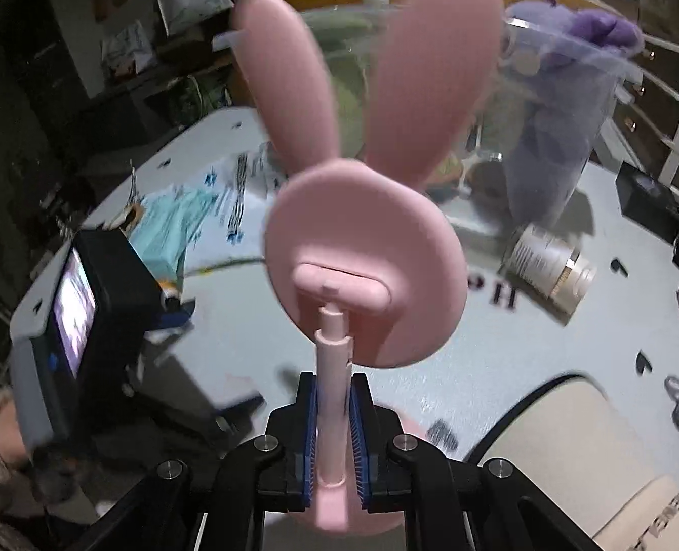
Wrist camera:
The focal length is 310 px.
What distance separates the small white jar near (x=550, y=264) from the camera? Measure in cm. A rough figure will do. ~21 cm
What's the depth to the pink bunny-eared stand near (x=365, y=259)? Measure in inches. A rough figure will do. ~3 in
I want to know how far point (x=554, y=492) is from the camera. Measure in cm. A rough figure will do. ~10 cm
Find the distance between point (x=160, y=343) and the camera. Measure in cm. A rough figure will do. ~26 cm
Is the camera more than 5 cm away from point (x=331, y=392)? yes
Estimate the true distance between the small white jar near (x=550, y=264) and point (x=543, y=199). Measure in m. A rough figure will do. ~0.06 m
